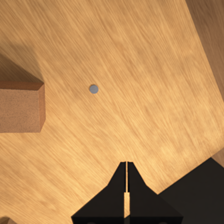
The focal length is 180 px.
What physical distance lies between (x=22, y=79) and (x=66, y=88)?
81 millimetres

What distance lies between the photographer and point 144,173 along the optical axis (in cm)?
49.9

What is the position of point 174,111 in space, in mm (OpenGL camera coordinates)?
(160, 1, -452)

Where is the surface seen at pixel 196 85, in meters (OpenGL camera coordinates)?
(0.211, 0.067, -0.438)

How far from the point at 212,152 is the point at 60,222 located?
0.474 metres

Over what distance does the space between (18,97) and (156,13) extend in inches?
12.17

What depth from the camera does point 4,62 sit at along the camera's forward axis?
351mm

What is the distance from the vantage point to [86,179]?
470 millimetres

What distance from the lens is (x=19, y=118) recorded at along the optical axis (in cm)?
32.2

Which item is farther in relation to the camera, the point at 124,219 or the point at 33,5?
the point at 124,219

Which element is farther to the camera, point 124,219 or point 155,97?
point 124,219

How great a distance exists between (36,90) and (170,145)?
356mm

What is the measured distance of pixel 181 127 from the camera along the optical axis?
472 millimetres

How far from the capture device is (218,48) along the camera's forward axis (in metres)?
1.138

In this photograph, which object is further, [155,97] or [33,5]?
[155,97]

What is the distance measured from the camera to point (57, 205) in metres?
0.480

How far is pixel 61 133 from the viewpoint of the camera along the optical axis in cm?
41.7

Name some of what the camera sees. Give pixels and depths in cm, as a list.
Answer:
- box [9,106]: 31.3 cm
- coin [93,89]: 39.5 cm
